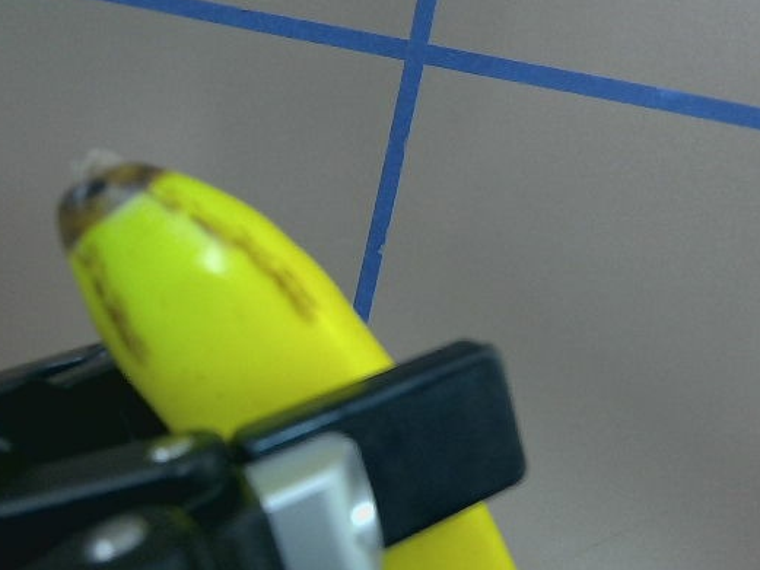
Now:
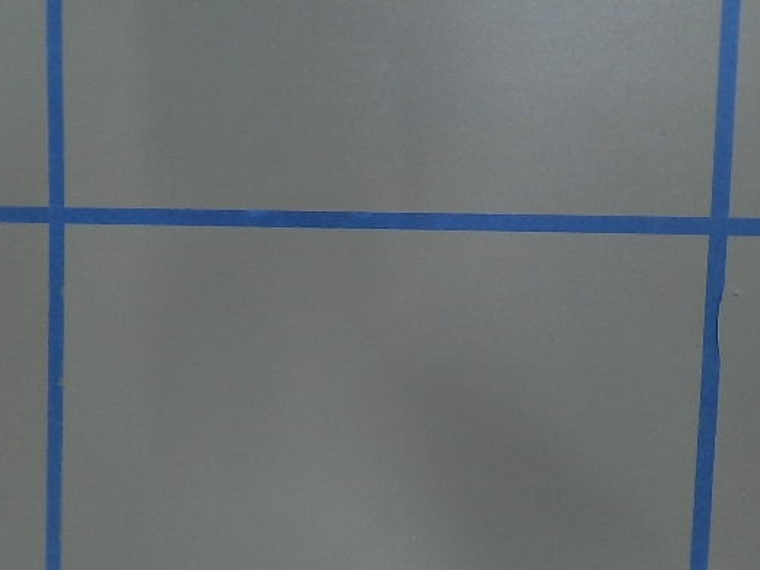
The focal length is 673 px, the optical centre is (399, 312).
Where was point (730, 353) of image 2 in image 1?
out of view
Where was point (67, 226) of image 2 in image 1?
[426, 67]
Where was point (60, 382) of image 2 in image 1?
[380, 250]
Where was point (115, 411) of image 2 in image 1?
[438, 295]
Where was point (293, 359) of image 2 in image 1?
[666, 276]
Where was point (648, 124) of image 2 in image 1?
out of view
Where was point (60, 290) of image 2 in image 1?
[402, 144]
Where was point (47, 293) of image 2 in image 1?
[386, 144]
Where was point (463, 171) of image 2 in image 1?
out of view
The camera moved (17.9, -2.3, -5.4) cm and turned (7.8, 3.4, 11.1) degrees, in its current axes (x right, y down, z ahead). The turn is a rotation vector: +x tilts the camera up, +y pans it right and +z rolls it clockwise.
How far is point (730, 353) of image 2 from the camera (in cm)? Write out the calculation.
Match in image 1: out of view, so can't triangulate
Estimated depth ≈ 38.5 cm
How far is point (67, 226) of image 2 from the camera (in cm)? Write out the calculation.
Match in image 1: (426, 67)
Lens distortion: small
With the camera's turn undone = (426, 67) rotated by (-7.8, -3.4, -11.1) degrees = (349, 169)
Parallax in x = 349 - 67 = 282 px
Pixels from centre = 349 - 399 = -50 px
Depth = (focal length * move right - pixels from centre * move ahead) / parallax = (673 * 17.9 - (-50) * (-5.4)) / 282 = (12046.7 - 270) / 282 = 11776.7 / 282 = 41.8 cm
